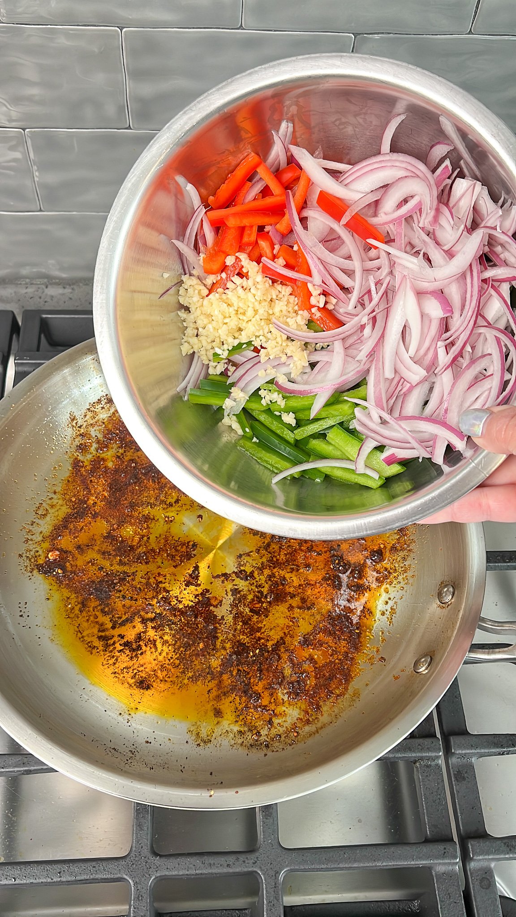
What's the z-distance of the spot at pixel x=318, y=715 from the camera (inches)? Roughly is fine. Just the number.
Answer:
19
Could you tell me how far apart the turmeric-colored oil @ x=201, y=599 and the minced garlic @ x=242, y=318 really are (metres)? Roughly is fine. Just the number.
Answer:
0.17
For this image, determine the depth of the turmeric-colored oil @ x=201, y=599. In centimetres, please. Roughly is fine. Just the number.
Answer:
52
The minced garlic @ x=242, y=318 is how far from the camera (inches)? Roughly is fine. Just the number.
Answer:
18
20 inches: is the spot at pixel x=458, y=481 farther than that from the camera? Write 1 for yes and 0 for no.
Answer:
0
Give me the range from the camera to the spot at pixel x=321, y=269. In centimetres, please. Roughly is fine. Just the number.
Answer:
45
